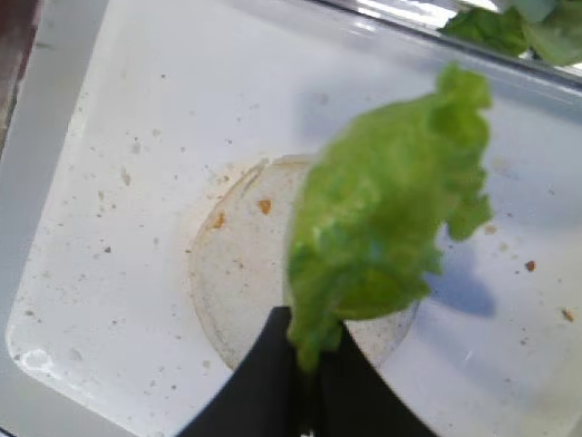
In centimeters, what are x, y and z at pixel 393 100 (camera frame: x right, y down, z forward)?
(3.7, -4.3, 19.8)

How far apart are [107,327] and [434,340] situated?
5.62 inches

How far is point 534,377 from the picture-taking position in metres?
0.21

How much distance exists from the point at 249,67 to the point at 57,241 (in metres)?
0.12

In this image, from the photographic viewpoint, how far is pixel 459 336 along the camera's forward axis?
213 millimetres

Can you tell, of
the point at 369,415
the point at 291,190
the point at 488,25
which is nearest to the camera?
the point at 369,415

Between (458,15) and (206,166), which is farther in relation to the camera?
(206,166)

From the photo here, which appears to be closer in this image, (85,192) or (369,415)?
(369,415)

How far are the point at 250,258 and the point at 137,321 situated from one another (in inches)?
2.72

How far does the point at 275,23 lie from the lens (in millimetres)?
201

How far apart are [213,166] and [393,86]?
77 millimetres

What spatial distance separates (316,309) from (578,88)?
0.460ft

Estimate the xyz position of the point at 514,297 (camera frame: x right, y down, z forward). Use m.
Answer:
(0.084, 0.030, 0.204)

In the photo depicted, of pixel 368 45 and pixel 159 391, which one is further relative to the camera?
pixel 159 391

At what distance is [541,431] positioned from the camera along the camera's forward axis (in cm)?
21.5

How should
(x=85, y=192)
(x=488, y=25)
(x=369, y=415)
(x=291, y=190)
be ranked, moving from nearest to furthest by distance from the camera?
1. (x=369, y=415)
2. (x=488, y=25)
3. (x=291, y=190)
4. (x=85, y=192)

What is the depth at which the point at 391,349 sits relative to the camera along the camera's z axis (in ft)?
0.69

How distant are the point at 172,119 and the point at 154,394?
125 millimetres

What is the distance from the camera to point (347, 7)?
19.4 centimetres

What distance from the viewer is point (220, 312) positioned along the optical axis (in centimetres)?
22.0

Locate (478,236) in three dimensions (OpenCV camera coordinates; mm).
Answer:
(70, 7, 202)

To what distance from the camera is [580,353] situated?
0.20m

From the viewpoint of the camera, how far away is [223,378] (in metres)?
0.24
